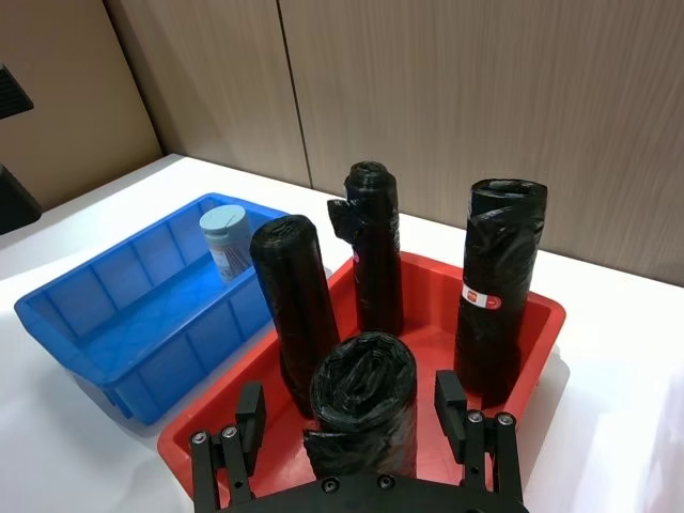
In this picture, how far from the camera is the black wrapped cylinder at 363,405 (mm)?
154 mm
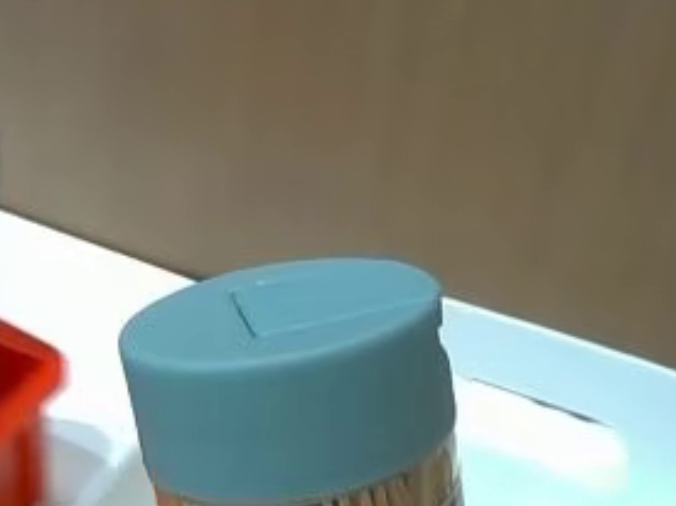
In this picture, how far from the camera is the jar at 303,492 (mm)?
115 mm
